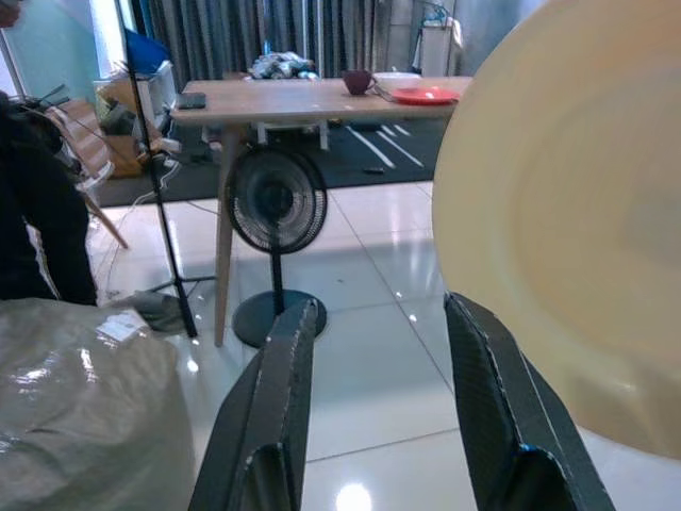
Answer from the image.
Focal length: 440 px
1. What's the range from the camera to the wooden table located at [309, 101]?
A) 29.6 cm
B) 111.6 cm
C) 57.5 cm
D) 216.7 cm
B)
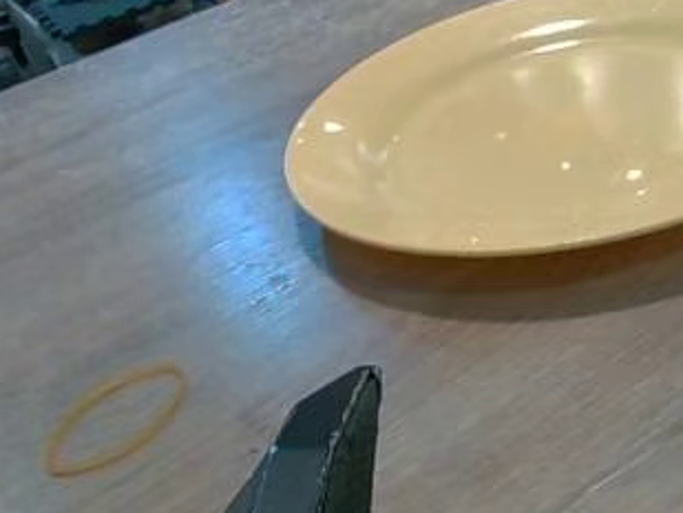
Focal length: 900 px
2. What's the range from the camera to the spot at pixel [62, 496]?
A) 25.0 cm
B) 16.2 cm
A)
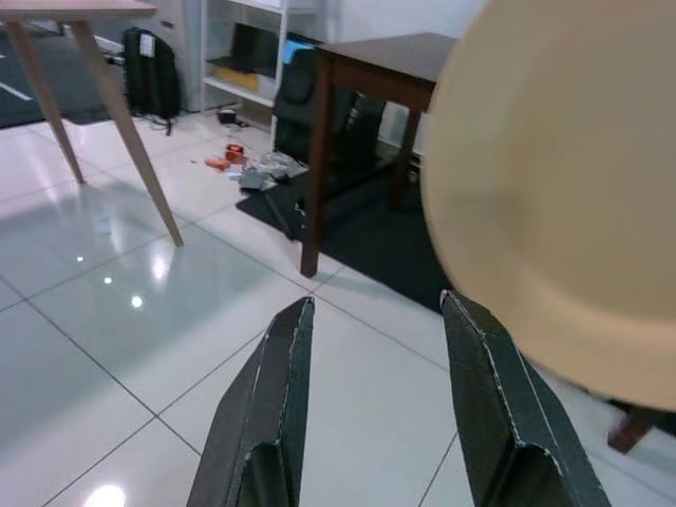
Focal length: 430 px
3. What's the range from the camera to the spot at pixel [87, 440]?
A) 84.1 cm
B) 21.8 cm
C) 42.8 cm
A)
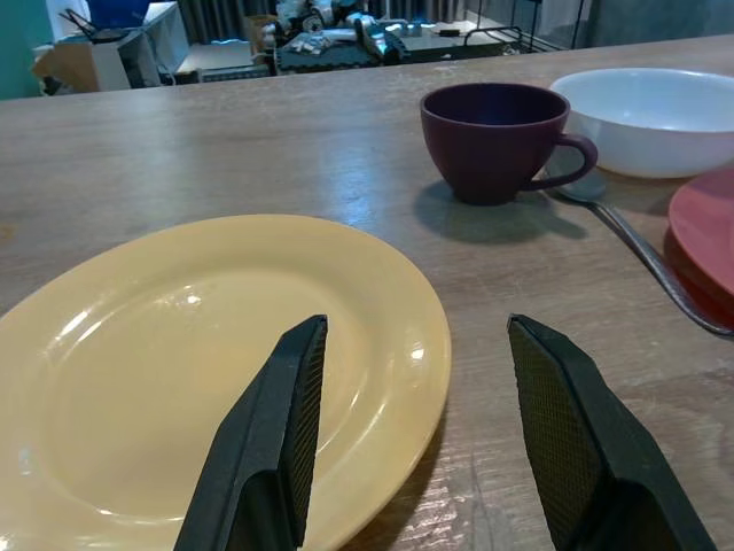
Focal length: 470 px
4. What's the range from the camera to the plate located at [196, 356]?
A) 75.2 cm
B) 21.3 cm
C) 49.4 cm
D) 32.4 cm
B)
